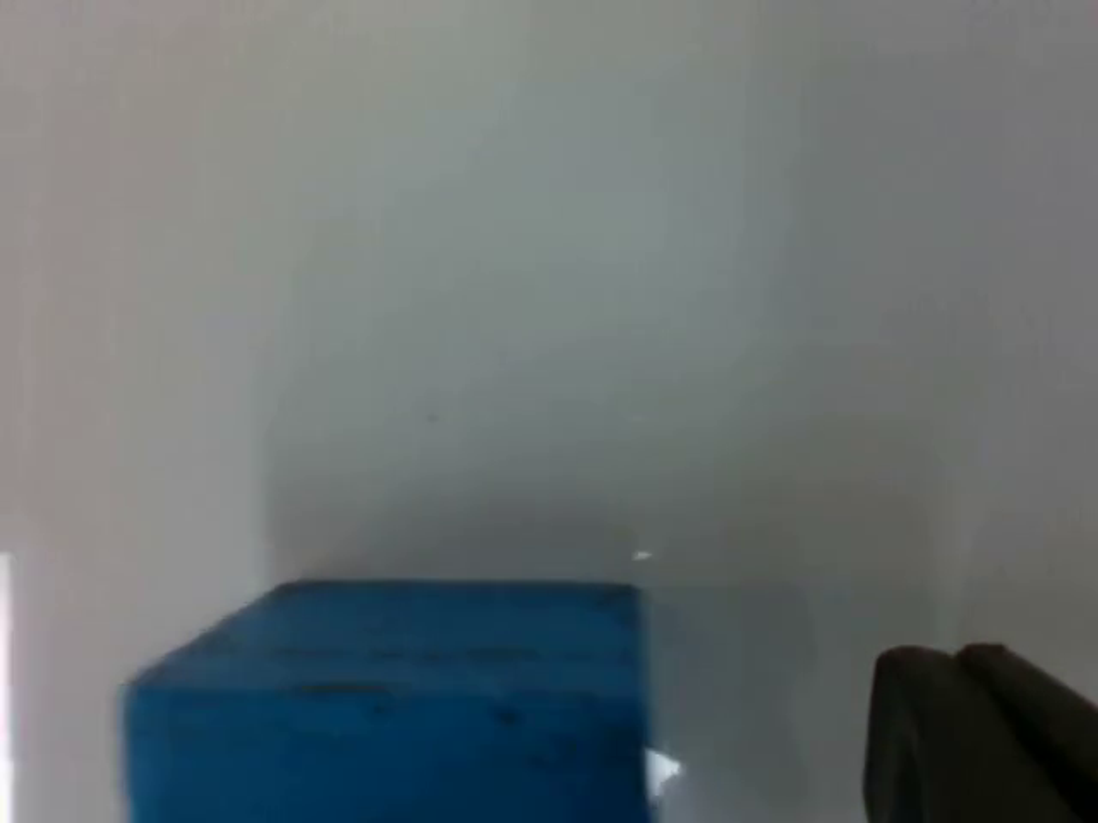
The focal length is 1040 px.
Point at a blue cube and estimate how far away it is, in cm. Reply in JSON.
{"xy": [397, 707], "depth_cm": 9.8}
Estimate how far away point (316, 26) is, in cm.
14.3
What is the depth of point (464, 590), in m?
0.142
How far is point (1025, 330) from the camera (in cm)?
13.7
